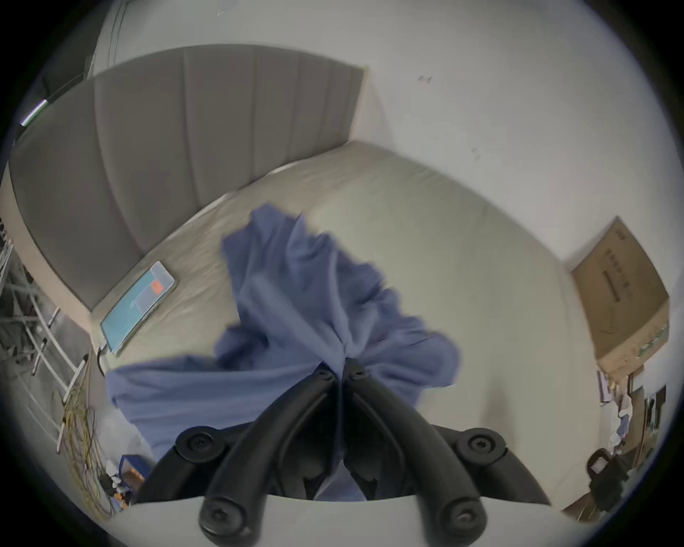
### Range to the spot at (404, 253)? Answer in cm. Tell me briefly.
Maybe 38.8 centimetres.

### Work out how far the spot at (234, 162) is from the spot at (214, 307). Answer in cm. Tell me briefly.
Best guess: 32.8 centimetres.

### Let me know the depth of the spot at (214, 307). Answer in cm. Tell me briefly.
I'd estimate 24.4 centimetres.

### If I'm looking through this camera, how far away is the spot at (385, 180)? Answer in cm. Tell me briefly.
59.1 centimetres from the camera.

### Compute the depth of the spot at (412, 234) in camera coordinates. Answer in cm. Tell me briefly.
Its depth is about 43.3 centimetres.

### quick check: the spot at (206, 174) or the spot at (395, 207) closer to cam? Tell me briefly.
The spot at (206, 174), I think.

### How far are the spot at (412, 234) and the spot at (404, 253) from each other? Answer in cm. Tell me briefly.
Approximately 7.4 centimetres.

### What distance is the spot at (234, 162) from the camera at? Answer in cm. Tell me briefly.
About 36.7 centimetres.

